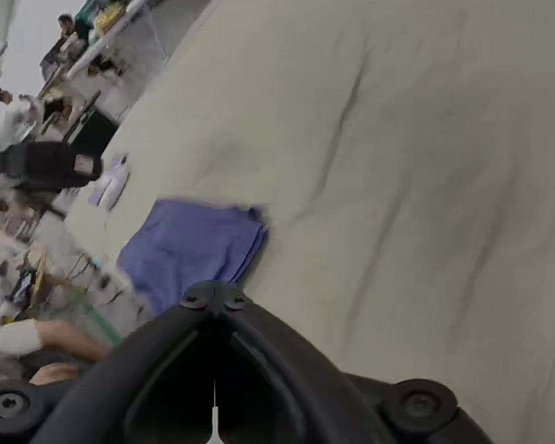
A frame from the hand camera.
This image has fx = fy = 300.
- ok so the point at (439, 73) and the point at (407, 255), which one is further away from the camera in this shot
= point at (439, 73)
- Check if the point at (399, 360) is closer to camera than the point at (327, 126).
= Yes.
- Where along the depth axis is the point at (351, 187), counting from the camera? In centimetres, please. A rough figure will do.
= 38
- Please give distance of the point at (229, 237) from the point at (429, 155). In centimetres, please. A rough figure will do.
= 28
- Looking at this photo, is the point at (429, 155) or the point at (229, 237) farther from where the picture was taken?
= point at (229, 237)
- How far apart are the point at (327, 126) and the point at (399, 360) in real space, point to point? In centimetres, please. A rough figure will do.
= 34
